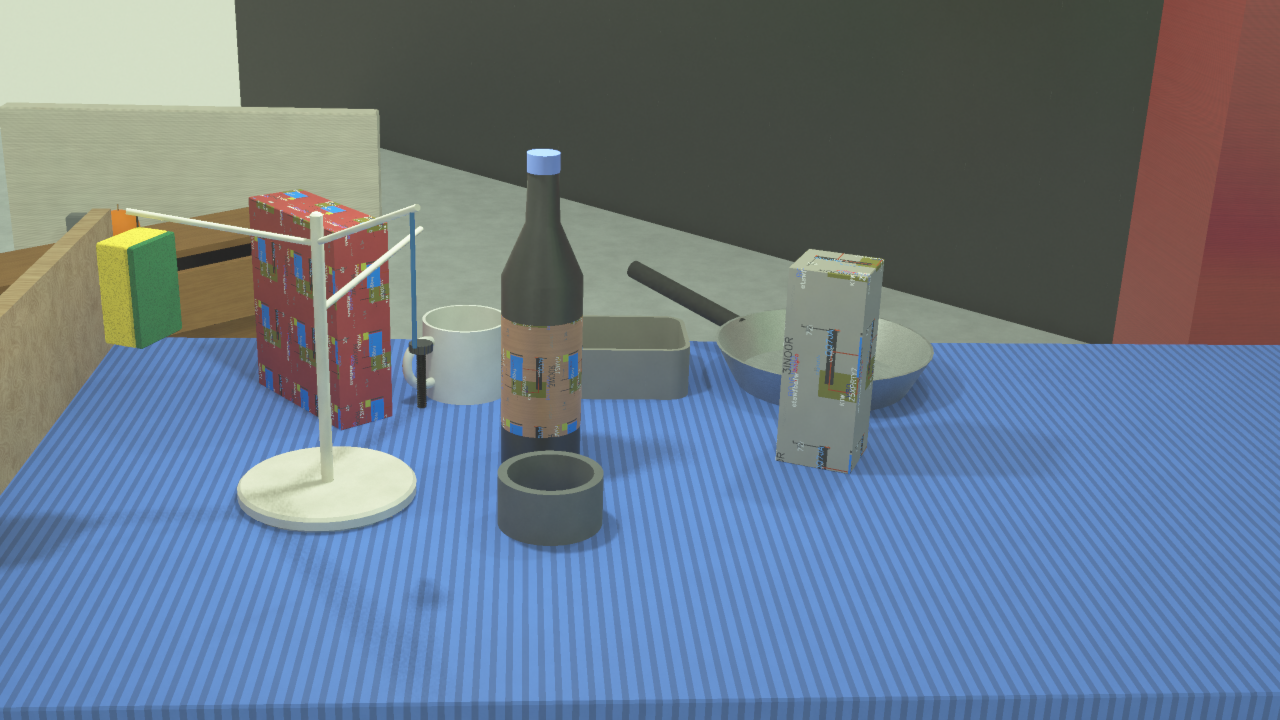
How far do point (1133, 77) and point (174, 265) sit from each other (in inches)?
113.42

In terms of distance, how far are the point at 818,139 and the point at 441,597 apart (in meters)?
3.254

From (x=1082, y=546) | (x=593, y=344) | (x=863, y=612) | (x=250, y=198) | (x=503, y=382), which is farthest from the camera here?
(x=593, y=344)

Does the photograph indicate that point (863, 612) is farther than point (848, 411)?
No

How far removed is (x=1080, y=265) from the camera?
12.463ft

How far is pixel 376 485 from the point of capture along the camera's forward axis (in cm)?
134.8

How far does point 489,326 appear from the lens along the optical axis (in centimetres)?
162.5

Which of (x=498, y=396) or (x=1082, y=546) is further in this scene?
(x=498, y=396)

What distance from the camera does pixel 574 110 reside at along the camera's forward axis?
4.921 meters

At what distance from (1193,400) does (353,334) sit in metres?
0.912

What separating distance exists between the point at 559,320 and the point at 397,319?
253.2 cm

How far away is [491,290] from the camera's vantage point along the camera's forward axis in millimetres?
4083

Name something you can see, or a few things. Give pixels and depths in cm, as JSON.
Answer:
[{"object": "box", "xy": [346, 318], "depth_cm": 146.3}, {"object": "bottle", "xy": [541, 324], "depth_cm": 135.7}]

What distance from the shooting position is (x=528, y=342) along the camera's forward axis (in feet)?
4.475

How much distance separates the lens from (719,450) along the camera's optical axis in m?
1.482

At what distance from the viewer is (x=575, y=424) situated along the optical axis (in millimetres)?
1413

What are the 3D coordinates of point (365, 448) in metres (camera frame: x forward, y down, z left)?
(1.424, 0.084, 0.260)

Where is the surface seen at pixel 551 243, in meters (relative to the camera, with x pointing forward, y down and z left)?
(1.349, -0.105, 0.080)
